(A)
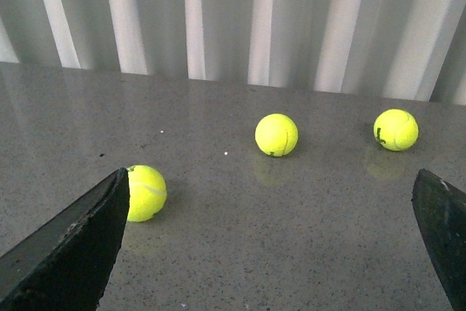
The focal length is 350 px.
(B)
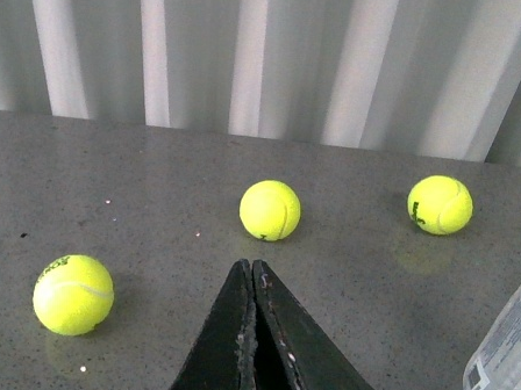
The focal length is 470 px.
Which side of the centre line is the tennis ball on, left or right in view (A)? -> Right.
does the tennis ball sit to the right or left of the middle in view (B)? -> Left.
